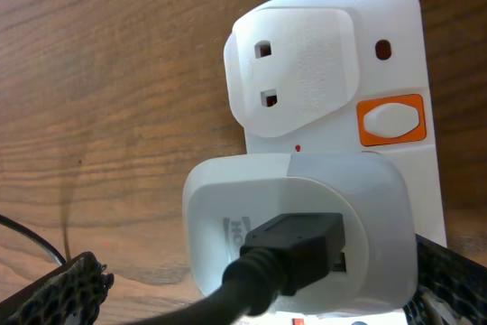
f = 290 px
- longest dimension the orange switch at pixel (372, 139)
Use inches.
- 0.8 inches
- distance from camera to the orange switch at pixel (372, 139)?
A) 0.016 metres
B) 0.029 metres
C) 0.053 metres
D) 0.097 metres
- D
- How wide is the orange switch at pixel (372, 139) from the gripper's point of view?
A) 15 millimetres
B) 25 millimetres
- A
